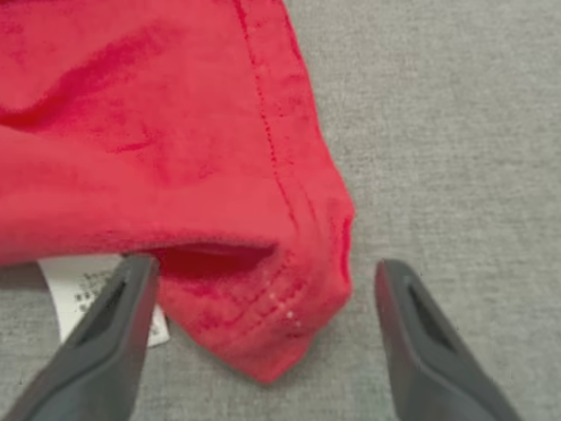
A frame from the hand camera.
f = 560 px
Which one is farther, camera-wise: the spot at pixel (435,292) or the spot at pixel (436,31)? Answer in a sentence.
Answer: Comparing the spot at pixel (436,31) and the spot at pixel (435,292), the more distant object is the spot at pixel (436,31).
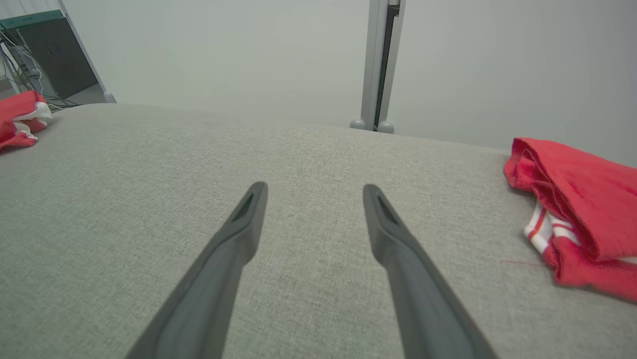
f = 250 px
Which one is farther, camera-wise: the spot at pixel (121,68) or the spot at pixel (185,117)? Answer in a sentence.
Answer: Comparing the spot at pixel (185,117) and the spot at pixel (121,68), the more distant object is the spot at pixel (121,68).
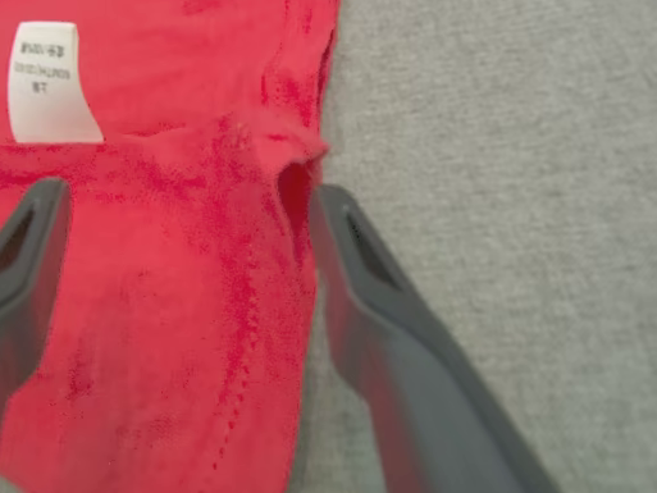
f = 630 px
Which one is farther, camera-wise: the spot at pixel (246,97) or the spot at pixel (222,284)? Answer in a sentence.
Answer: Comparing the spot at pixel (222,284) and the spot at pixel (246,97), the more distant object is the spot at pixel (246,97).
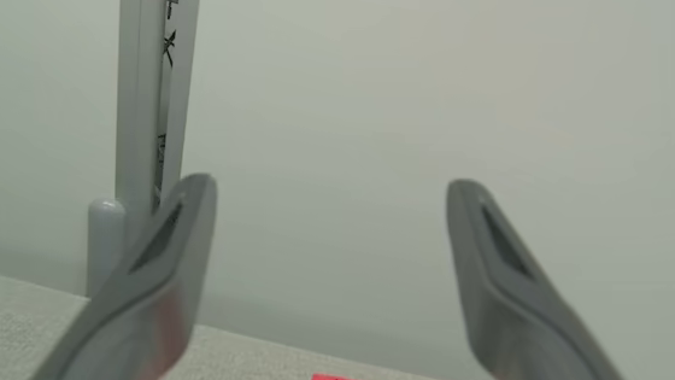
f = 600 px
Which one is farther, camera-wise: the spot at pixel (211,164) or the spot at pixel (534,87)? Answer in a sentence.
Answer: Comparing the spot at pixel (534,87) and the spot at pixel (211,164), the more distant object is the spot at pixel (211,164).
